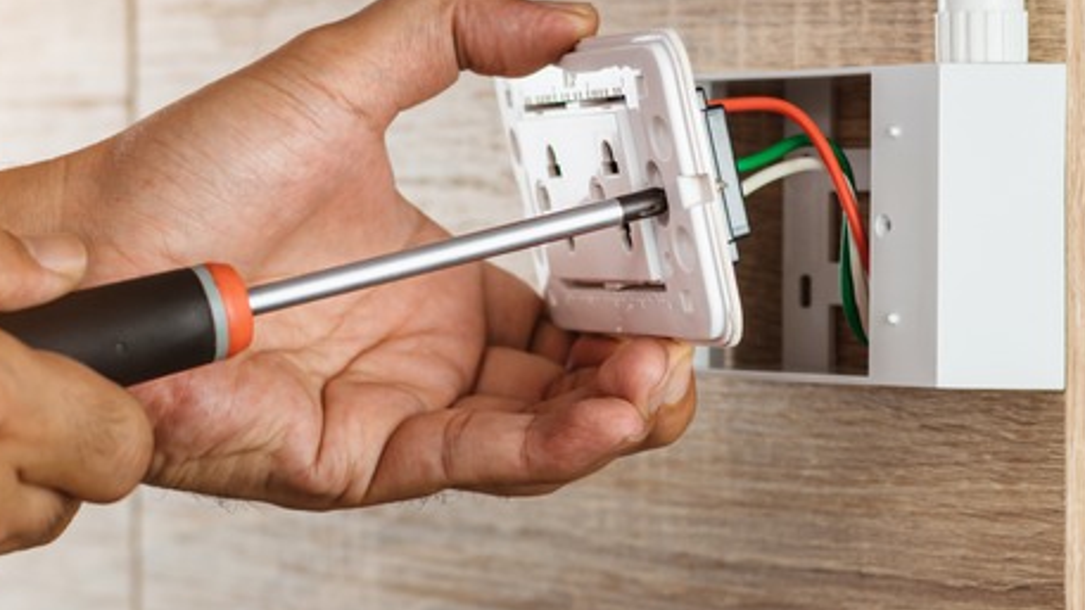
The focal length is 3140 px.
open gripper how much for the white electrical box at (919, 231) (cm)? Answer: approximately 8.6 centimetres
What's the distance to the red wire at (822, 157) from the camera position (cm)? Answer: approximately 80.0 centimetres
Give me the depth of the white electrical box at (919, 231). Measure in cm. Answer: approximately 77.1 centimetres
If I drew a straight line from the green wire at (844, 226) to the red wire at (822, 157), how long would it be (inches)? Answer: approximately 0.8 inches
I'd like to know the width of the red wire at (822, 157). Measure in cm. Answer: approximately 0.3 centimetres
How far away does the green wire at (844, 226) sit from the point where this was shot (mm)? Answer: approximately 810 millimetres
